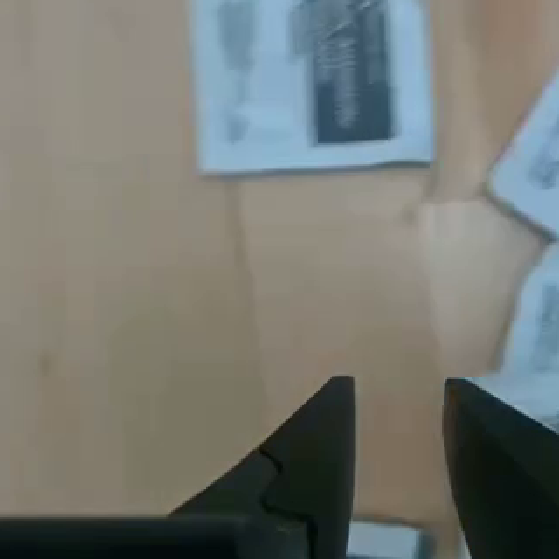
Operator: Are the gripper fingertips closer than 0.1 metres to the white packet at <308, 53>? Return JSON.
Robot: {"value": true}
